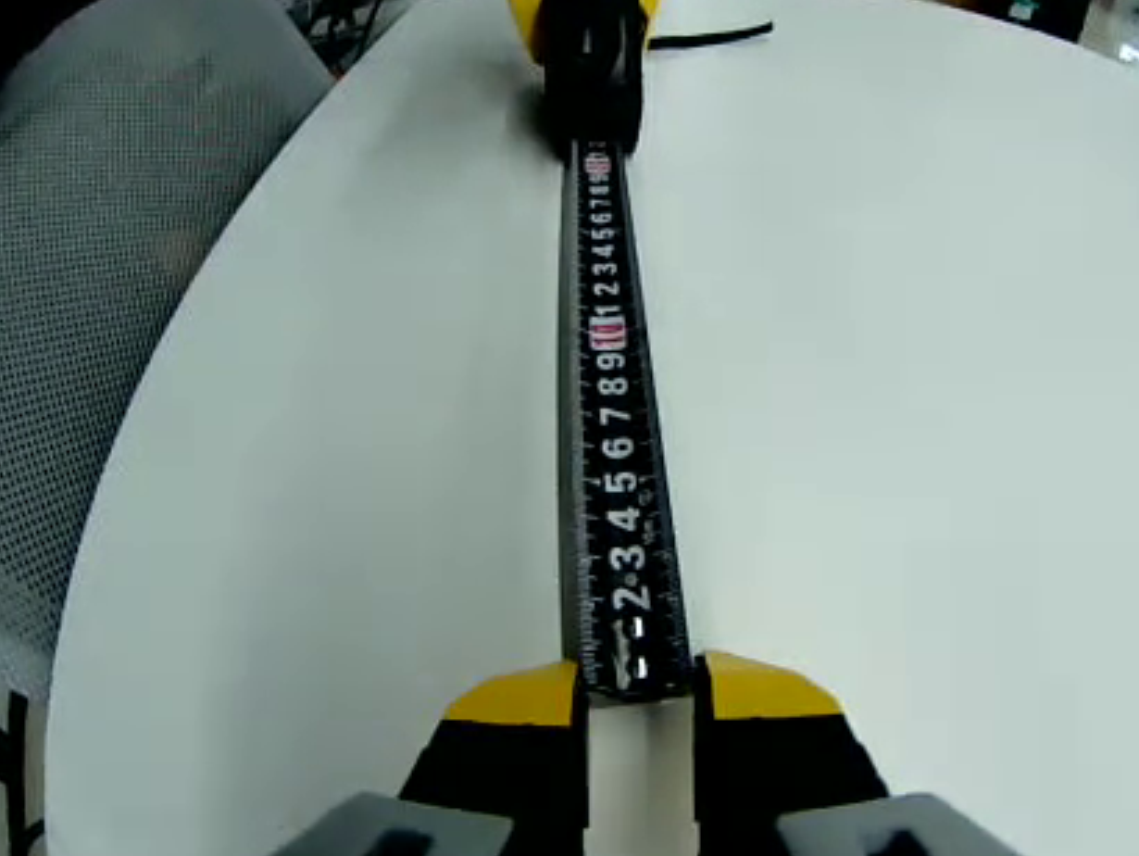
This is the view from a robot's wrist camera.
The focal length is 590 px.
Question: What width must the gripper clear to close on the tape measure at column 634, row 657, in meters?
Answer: ~0.025 meters

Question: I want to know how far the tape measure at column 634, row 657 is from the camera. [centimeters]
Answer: ~11.1 centimeters

